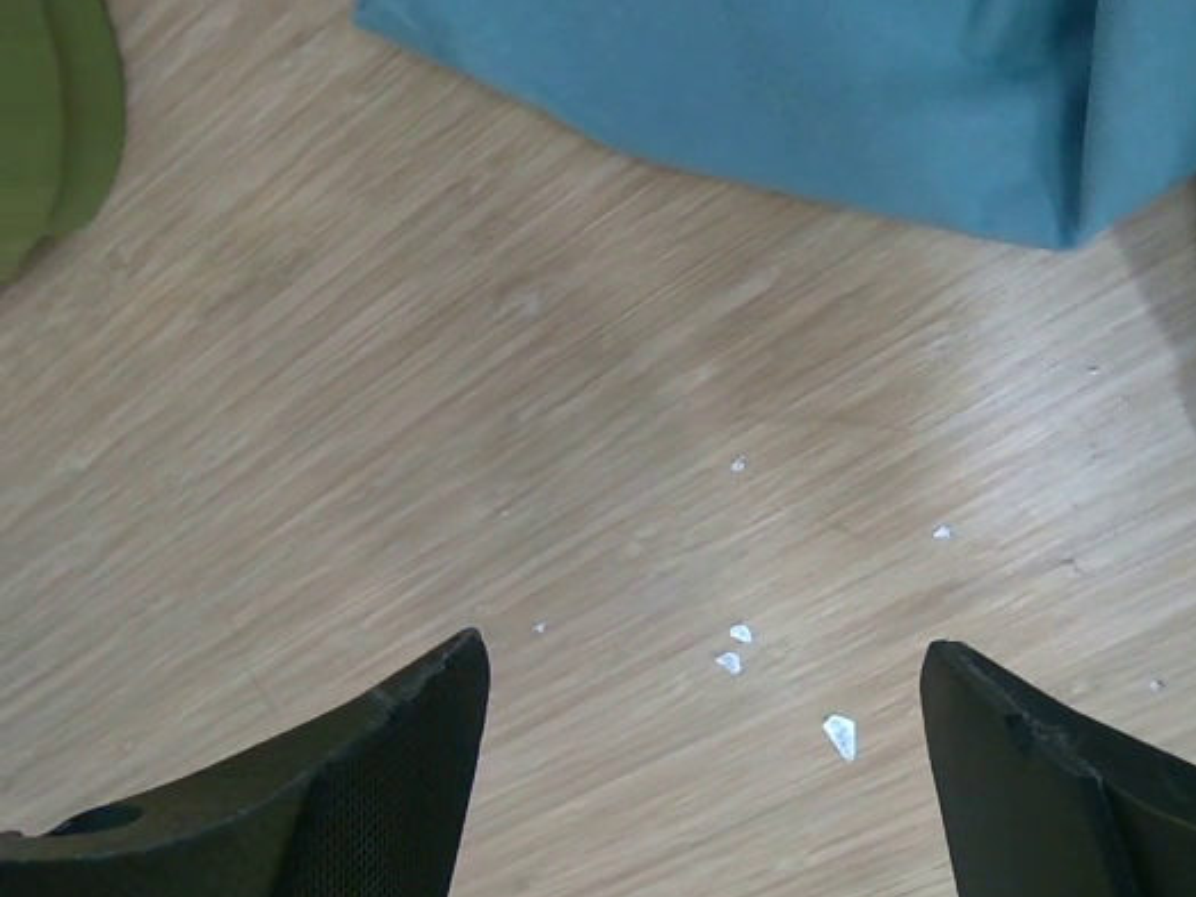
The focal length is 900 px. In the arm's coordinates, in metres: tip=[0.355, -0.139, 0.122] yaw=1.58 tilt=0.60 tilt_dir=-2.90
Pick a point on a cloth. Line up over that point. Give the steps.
Cloth: at (1007, 117)
Spot straight below the gripper: (776, 498)
Error right in the picture ~ 0.053 m
Error up in the picture ~ 0.095 m
Picture right, in the arm's axes = (cos(yaw), sin(yaw)) = (cos(1.58), sin(1.58)) = (-0.009, 1.000)
Picture up, in the arm's axes = (-sin(yaw), cos(yaw)) = (-1.000, -0.009)
Move = error right * picture right + error up * picture up = 0.053 * (-0.009, 1.000) + 0.095 * (-1.000, -0.009) = (-0.095, 0.052) m
Target = tip + move = (0.355, -0.139) + (-0.095, 0.052) = (0.260, -0.087) m
Distance to move = sqrt((-0.095)**2 + 0.052**2) = 0.108 m
Lined up already (within 0.02 m)? 0.108 >= 0.02, so no
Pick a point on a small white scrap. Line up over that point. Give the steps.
Small white scrap: at (838, 729)
Spot straight below the gripper: (776, 498)
Error right in the picture ~ 0.020 m
Error up in the picture ~ -0.072 m
Picture right, in the arm's axes = (cos(yaw), sin(yaw)) = (cos(1.58), sin(1.58)) = (-0.009, 1.000)
Picture up, in the arm's axes = (-sin(yaw), cos(yaw)) = (-1.000, -0.009)
Move = error right * picture right + error up * picture up = 0.020 * (-0.009, 1.000) + (-0.072) * (-1.000, -0.009) = (0.072, 0.021) m
Target = tip + move = (0.355, -0.139) + (0.072, 0.021) = (0.427, -0.118) m
Distance to move = sqrt(0.072**2 + 0.021**2) = 0.075 m
Lined up already (within 0.02 m)? 0.075 >= 0.02, so no
